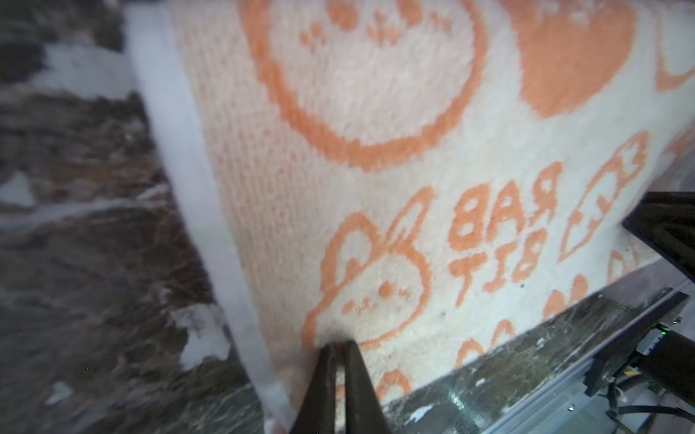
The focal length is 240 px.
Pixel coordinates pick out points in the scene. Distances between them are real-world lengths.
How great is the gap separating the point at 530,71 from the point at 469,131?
0.023m

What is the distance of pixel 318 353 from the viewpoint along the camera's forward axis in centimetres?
8.8

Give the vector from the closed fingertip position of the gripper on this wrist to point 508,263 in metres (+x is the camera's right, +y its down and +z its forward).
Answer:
(0.074, -0.032, 0.010)

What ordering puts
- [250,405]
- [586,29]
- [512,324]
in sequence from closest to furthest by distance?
[586,29] → [250,405] → [512,324]

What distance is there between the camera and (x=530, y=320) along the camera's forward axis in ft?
0.430

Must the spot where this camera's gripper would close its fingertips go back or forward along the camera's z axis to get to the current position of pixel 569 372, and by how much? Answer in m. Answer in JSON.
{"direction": "forward", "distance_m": 0.167}

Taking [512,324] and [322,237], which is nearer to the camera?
[322,237]

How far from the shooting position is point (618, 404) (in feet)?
0.961

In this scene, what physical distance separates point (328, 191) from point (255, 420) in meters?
0.094

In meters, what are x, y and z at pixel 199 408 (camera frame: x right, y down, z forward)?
(-0.048, 0.062, 0.085)

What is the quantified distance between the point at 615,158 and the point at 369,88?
11.9 centimetres

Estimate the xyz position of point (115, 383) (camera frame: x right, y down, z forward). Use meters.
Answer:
(-0.064, 0.045, 0.070)

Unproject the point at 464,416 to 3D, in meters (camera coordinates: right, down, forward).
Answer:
(0.098, 0.144, 0.187)

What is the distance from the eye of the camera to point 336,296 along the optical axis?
82 millimetres

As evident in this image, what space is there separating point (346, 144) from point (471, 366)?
0.170 metres

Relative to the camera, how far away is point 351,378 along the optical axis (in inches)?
2.87

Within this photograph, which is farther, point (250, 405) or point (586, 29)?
point (250, 405)

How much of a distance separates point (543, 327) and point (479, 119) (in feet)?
0.641

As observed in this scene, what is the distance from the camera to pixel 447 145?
0.070 meters

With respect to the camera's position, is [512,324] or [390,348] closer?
[390,348]

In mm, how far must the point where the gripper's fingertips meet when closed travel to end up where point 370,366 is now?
16

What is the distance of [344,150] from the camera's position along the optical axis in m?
0.063

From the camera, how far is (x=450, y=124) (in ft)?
0.223

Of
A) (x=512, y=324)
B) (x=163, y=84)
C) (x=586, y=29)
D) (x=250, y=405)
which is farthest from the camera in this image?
(x=512, y=324)

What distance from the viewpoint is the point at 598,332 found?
0.824ft

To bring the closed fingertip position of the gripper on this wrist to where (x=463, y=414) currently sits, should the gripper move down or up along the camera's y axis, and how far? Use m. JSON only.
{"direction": "down", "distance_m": 0.089}

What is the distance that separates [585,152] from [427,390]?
0.139 metres
